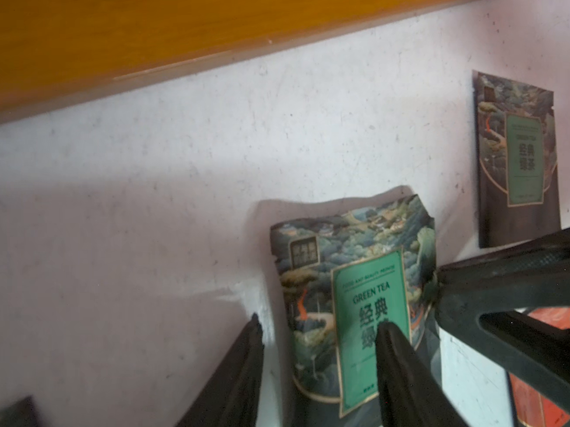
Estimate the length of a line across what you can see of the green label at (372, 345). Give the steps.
Actual size: about 5.0 cm
Endpoints: (367, 261), (376, 394)
Size in pixels = sqrt((376 - 367)^2 + (394 - 261)^2) = 133 px
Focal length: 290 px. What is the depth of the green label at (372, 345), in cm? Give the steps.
Distance = focal length * actual size / size in pixels = 290 * 5.0 / 133 = 10.9 cm
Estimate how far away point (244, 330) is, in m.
0.088
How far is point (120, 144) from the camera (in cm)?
8.2
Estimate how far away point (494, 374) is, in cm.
16.0
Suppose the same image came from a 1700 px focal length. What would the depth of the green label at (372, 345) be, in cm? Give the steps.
Distance = focal length * actual size / size in pixels = 1700 * 5.0 / 133 = 63.9 cm
